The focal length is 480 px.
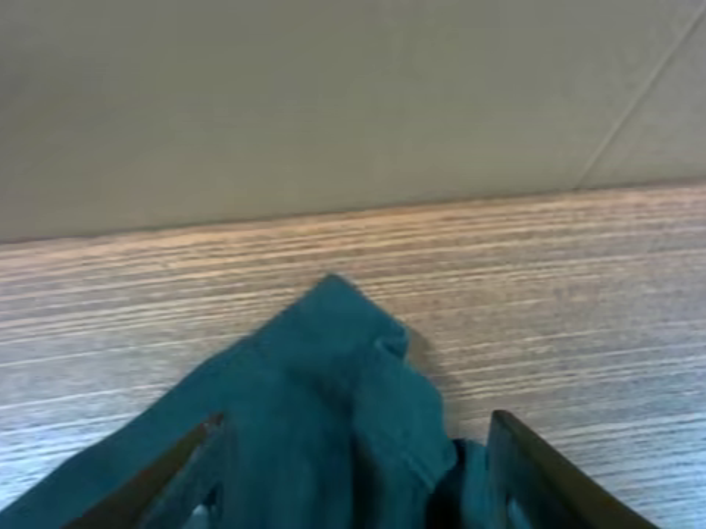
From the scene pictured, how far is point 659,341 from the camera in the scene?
178 millimetres

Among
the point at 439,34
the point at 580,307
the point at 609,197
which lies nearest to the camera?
the point at 439,34

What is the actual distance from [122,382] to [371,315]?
0.092 metres

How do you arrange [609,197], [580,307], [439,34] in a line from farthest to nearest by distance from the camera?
1. [609,197]
2. [580,307]
3. [439,34]

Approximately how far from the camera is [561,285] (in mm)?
189

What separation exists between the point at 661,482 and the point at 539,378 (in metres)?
0.050

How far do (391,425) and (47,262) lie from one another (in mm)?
149

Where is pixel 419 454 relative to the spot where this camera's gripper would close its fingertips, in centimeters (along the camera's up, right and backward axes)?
(-2.8, 2.0, -5.9)

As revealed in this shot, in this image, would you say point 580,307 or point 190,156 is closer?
point 190,156

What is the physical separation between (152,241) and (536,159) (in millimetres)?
159

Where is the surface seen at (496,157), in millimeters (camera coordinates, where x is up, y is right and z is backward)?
(42, 56, -185)

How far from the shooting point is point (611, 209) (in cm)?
20.7

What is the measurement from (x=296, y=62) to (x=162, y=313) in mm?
105

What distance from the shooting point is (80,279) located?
0.188 m

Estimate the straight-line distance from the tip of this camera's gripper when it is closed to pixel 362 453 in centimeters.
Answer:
6.7

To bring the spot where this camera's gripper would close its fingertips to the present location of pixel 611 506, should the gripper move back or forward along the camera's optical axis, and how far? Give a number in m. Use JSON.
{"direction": "back", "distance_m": 0.036}

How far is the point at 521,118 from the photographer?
0.166m

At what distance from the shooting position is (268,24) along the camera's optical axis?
4.83 inches

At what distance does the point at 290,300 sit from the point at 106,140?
8.3cm

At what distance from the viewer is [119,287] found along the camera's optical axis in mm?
187

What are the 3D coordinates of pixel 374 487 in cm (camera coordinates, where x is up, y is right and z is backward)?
(-7.1, 0.7, -15.1)

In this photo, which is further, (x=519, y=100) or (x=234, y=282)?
(x=234, y=282)

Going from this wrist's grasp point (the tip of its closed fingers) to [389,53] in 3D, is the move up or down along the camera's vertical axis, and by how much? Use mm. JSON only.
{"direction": "up", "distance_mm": 94}

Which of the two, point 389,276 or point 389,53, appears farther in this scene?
point 389,276

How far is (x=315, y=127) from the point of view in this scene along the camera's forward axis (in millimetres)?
159

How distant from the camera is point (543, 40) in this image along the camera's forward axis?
0.450 feet

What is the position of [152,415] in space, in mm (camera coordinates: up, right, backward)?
(-51, -68, -163)
